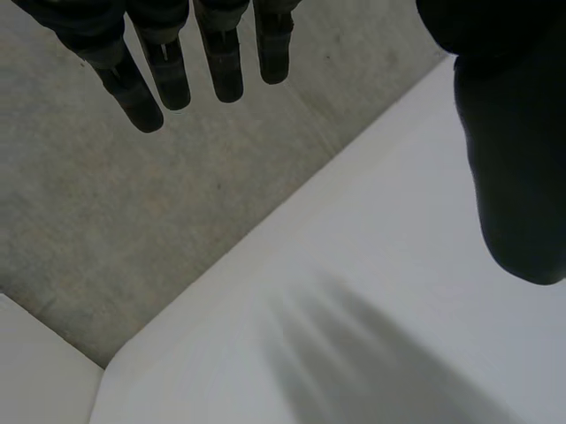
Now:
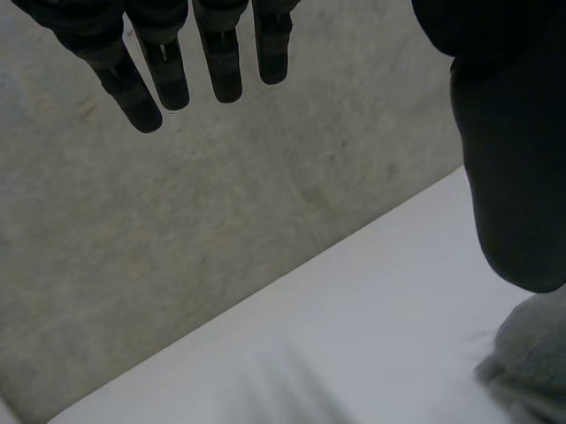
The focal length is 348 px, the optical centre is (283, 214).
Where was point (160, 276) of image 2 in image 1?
[182, 208]
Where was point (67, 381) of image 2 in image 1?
[121, 318]
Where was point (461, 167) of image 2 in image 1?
hidden
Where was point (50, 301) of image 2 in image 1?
[84, 250]
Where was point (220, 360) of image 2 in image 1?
[259, 268]
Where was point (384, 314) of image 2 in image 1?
[410, 188]
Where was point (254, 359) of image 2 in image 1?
[291, 258]
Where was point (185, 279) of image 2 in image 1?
[206, 206]
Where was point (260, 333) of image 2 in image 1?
[291, 237]
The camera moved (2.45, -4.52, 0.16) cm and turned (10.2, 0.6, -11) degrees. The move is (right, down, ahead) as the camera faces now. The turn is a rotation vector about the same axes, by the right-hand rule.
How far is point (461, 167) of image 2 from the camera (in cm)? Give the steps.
Match in image 1: hidden, so can't triangulate
Depth by eye: about 75.9 cm
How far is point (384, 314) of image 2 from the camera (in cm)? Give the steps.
Match in image 1: (410, 188)
Lens distortion: small
Corrected for the turn = (410, 188) rotated by (-10.2, -0.6, 11) degrees = (404, 274)
Disparity in y = 274 - 314 = -40 px
Pixels from centre = 274 - 214 = 60 px
Depth = (focal length * move down - pixels from centre * move ahead) / disparity = (348 * (-4.52) - 60 * 0.16) / (-40) = (-1572.96 - 9.6) / (-40) = -1582.56 / (-40) = 39.6 cm
